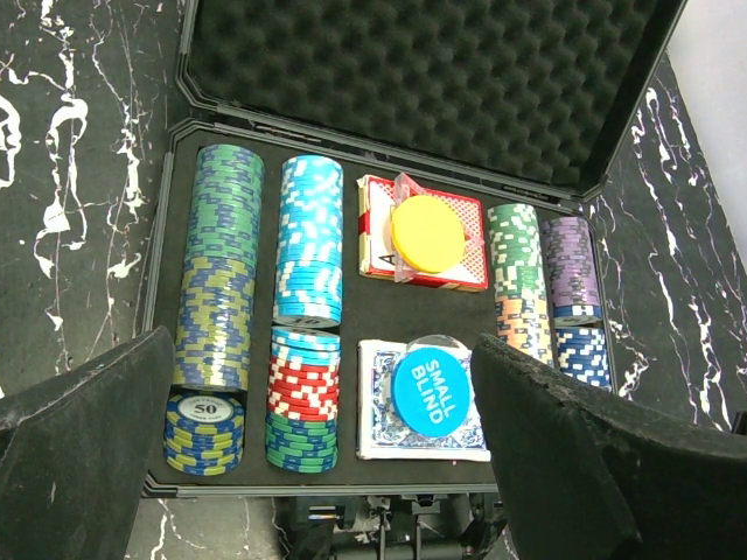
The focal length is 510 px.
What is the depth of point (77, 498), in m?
0.095
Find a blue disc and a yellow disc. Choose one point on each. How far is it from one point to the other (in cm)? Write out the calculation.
Blue disc: at (428, 384), depth: about 28.2 cm
Yellow disc: at (426, 224), depth: about 30.9 cm
Difference across the image: about 9.3 cm
Depth difference = 30.9 - 28.2 = 2.7 cm
Distance = sqrt(difference across the image^2 + depth difference^2) = sqrt(9.3^2 + 2.7^2) = 9.7 cm
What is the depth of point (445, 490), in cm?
29.2
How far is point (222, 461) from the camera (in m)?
0.245
